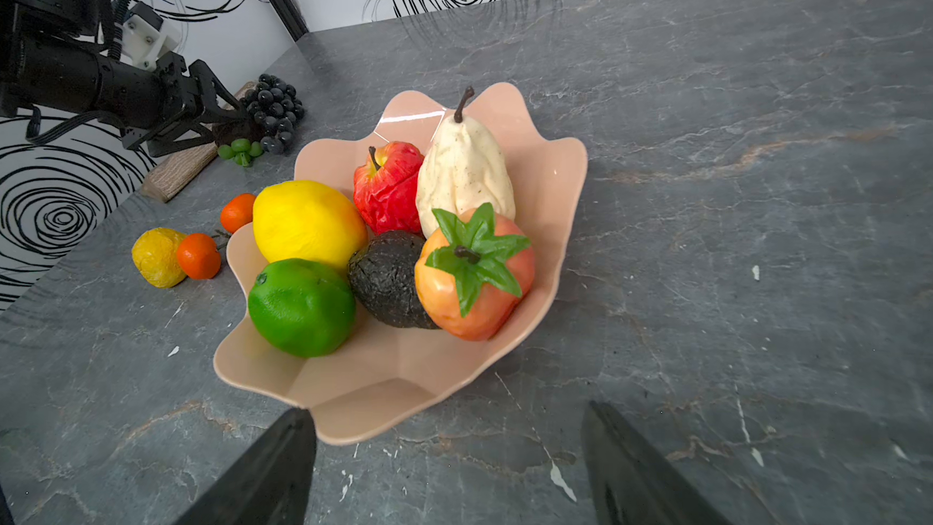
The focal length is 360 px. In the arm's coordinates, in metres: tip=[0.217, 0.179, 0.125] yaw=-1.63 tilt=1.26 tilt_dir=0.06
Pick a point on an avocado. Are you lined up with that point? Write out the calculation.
Avocado: pixel (381, 266)
Where the gripper would land if lowered straight down: (525, 497)
Offset right in the picture ≈ -0.058 m
Offset up in the picture ≈ 0.099 m
Picture right, in the arm's axes = (cos(yaw), sin(yaw)) = (cos(-1.63), sin(-1.63)) = (-0.059, -0.998)
Picture up, in the arm's axes = (-sin(yaw), cos(yaw)) = (0.998, -0.059)
Move = offset right * picture right + offset up * picture up = -0.058 * (-0.059, -0.998) + 0.099 * (0.998, -0.059) = (0.102, 0.052) m
Goal = tip + move = (0.217, 0.179) + (0.102, 0.052) = (0.319, 0.231) m
Length of the move = sqrt(0.102^2 + 0.052^2) = 0.114 m
Lined up (within 0.02 m)? 0.114 >= 0.02, so no
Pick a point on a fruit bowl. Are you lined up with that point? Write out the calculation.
Fruit bowl: pixel (392, 371)
Where the gripper would land if lowered straight down: (525, 497)
Offset right in the picture ≈ -0.064 m
Offset up in the picture ≈ 0.056 m
Picture right, in the arm's axes = (cos(yaw), sin(yaw)) = (cos(-1.63), sin(-1.63)) = (-0.059, -0.998)
Picture up, in the arm's axes = (-sin(yaw), cos(yaw)) = (0.998, -0.059)
Move = offset right * picture right + offset up * picture up = -0.064 * (-0.059, -0.998) + 0.056 * (0.998, -0.059) = (0.060, 0.061) m
Goal = tip + move = (0.217, 0.179) + (0.060, 0.061) = (0.277, 0.240) m
Length of the move = sqrt(0.060^2 + 0.061^2) = 0.086 m
Lined up (within 0.02 m)? 0.086 >= 0.02, so no
